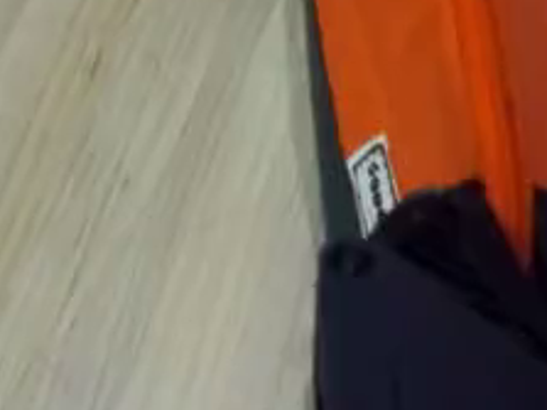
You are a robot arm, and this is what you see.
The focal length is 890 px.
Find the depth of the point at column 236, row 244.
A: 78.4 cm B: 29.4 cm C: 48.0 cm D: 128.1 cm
B
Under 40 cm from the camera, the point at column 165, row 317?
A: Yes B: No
A
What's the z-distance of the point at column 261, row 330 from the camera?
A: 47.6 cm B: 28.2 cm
B
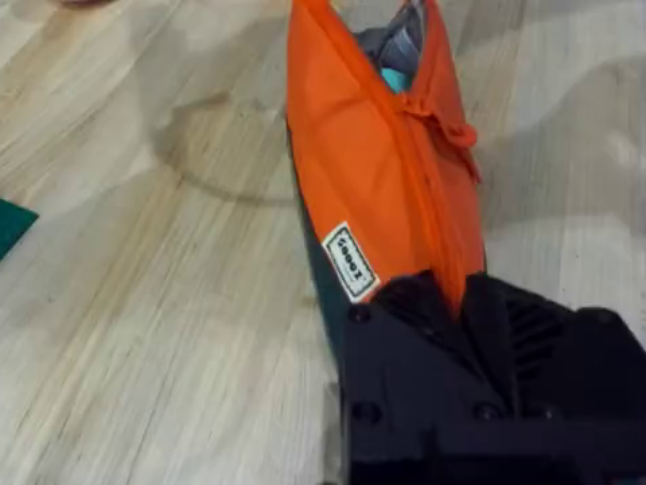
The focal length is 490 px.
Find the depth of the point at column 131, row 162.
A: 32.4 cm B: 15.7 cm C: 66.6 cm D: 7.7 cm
A
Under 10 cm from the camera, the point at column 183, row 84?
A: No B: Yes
A
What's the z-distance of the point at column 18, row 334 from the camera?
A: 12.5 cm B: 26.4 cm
B
